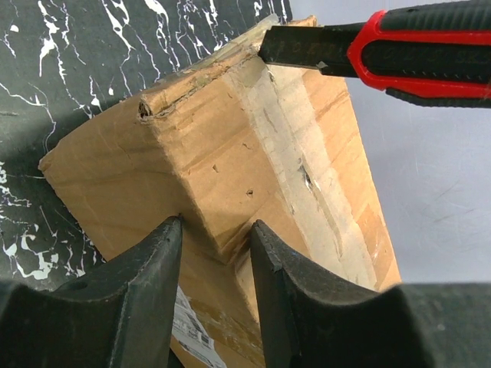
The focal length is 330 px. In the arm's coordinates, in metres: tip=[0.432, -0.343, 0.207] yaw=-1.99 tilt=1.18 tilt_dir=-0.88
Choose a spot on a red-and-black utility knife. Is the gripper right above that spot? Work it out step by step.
Red-and-black utility knife: at (456, 54)
Spot straight below the gripper: (214, 226)
Error right in the image ≈ 0.017 m
Error up in the image ≈ 0.057 m
Image right, in the arm's axes = (cos(yaw), sin(yaw)) = (cos(-1.99), sin(-1.99)) = (-0.407, -0.913)
Image up, in the arm's axes = (-sin(yaw), cos(yaw)) = (0.913, -0.407)
Move = error right * image right + error up * image up = 0.017 * (-0.407, -0.913) + 0.057 * (0.913, -0.407) = (0.045, -0.039) m
Goal = tip + move = (0.432, -0.343) + (0.045, -0.039) = (0.477, -0.382) m
Distance to move = sqrt(0.045^2 + (-0.039)^2) = 0.060 m
Lined up (within 0.02 m)? 0.060 >= 0.02, so no
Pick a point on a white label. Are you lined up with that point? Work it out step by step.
White label: at (190, 333)
Spot straight below the gripper: (214, 226)
Error right in the image ≈ 0.060 m (measured parallel to the ground, though from here the point appears left of the landing spot)
Error up in the image ≈ -0.080 m
Image right, in the arm's axes = (cos(yaw), sin(yaw)) = (cos(-1.99), sin(-1.99)) = (-0.407, -0.913)
Image up, in the arm's axes = (-sin(yaw), cos(yaw)) = (0.913, -0.407)
Move = error right * image right + error up * image up = 0.060 * (-0.407, -0.913) + (-0.080) * (0.913, -0.407) = (-0.097, -0.022) m
Goal = tip + move = (0.432, -0.343) + (-0.097, -0.022) = (0.335, -0.365) m
Distance to move = sqrt((-0.097)^2 + (-0.022)^2) = 0.099 m
Lined up (within 0.02 m)? 0.099 >= 0.02, so no
